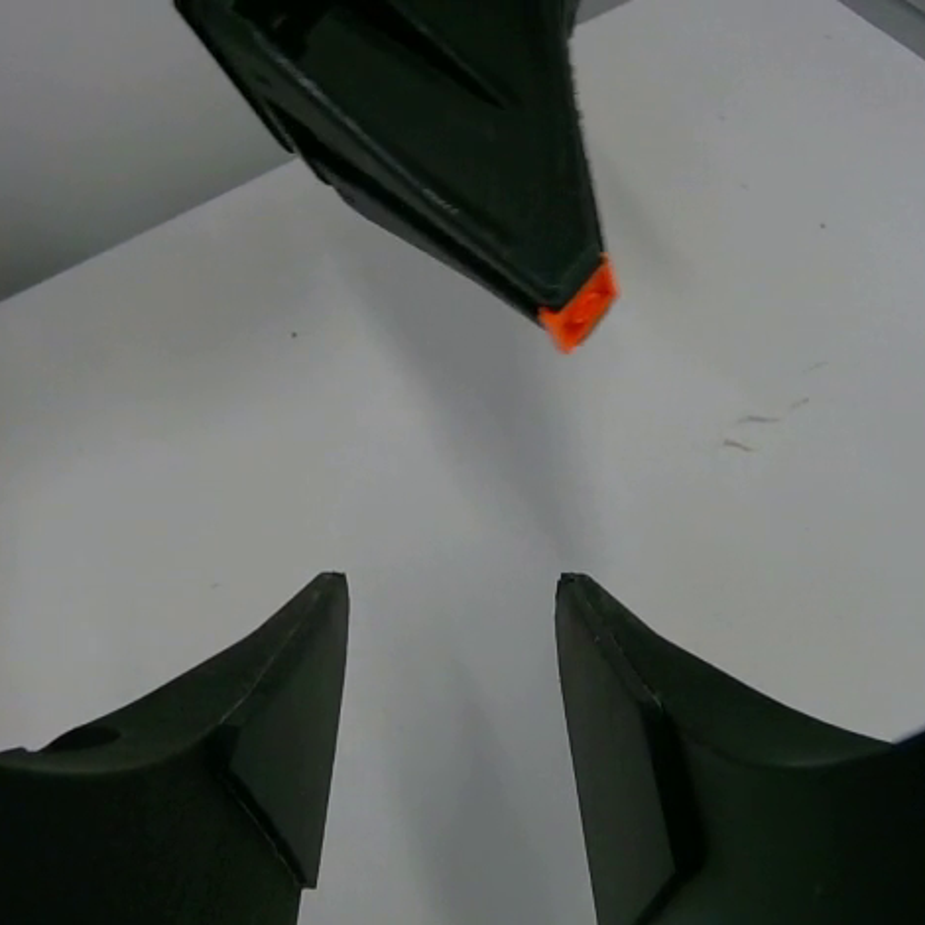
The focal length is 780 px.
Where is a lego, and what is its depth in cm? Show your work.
Location: (577, 309)
Edge pixels: (550, 336), (615, 279)
Apparent span = √((615 - 550)² + (336 - 279)²) = 86 px
True span ≈ 1.7 cm
Depth = focal length × true span / apparent span = 780 × 1.7 / 86 = 15.4 cm
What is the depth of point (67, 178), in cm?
58.6
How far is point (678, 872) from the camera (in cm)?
6.9
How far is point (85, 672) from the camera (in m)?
0.378
